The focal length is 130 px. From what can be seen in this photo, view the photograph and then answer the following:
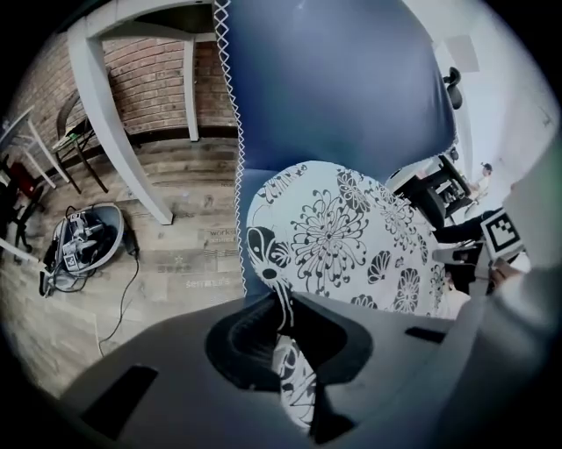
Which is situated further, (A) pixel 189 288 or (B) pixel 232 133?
(B) pixel 232 133

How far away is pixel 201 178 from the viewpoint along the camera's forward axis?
0.666 meters

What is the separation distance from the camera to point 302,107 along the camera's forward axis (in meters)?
0.123

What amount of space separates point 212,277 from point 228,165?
0.659 m

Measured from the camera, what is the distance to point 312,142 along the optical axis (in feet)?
0.554

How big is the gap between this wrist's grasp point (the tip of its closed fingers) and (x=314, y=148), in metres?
0.184

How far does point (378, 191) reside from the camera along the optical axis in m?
0.224

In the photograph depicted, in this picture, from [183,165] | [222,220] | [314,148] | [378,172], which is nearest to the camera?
[314,148]

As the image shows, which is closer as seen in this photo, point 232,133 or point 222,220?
point 222,220

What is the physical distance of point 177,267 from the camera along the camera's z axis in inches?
17.50

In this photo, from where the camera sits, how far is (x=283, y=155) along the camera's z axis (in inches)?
7.06

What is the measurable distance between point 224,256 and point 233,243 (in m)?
0.070

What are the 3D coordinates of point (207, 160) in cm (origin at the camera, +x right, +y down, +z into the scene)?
(-48.1, -40.6, 73.6)

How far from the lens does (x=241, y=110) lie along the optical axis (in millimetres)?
113

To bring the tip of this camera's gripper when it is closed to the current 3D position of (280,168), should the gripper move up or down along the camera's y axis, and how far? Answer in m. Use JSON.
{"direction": "up", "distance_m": 0.141}

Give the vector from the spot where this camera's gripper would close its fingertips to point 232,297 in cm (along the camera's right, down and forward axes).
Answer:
(-20.7, 23.9, 35.5)

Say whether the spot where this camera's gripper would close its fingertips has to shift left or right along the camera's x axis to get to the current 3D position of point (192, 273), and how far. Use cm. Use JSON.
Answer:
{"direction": "left", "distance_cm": 37.1}

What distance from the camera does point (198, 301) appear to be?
419 mm

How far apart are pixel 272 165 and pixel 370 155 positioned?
0.186m

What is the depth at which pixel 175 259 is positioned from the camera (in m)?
0.454

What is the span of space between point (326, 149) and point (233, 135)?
1.033 m

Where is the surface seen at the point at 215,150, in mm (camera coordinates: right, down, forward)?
(-469, -517, 798)

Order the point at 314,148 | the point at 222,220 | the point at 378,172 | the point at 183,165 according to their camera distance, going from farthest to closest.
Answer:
the point at 183,165, the point at 222,220, the point at 378,172, the point at 314,148

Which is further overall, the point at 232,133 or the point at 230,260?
the point at 232,133

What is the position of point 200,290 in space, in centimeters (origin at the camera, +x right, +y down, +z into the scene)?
(-32.2, 26.3, 43.9)

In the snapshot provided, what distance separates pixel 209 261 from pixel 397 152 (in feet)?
2.266

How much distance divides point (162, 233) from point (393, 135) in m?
0.834
